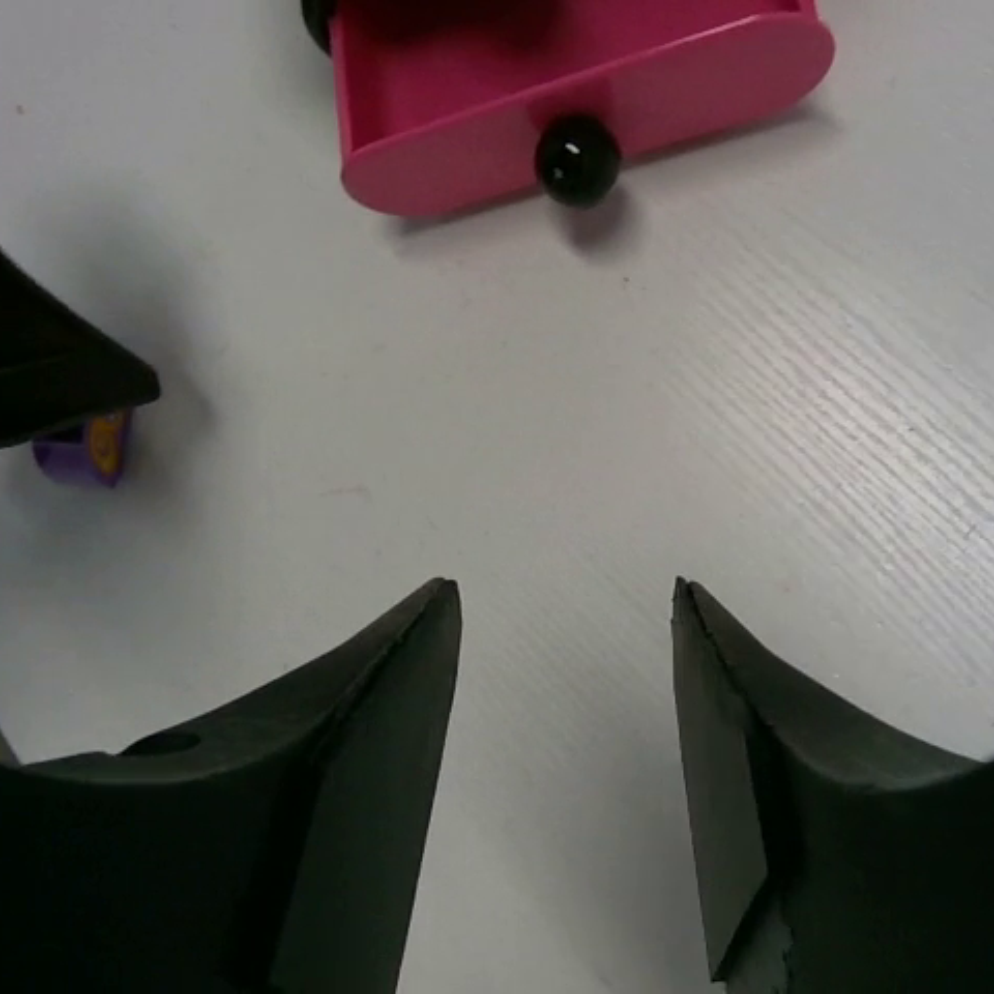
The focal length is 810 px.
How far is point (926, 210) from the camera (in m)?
0.277
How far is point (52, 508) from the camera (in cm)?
38.3
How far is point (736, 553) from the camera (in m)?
0.283
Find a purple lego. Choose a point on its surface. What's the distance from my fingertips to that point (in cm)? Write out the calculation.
Where the fingertips would meet: at (564, 599), depth ≈ 14.9 cm
Purple lego: at (85, 454), depth ≈ 35.4 cm
Forward = object depth - fingertip depth = 35.4 - 14.9 = 20.5 cm
Right of the fingertips ≈ -22.0 cm
Down from the fingertips ≈ -4.1 cm
Total distance = sqrt(forward^2 + right^2 + down^2) = sqrt(20.5^2 + (-22.0)^2 + (-4.1)^2) = 30.3 cm
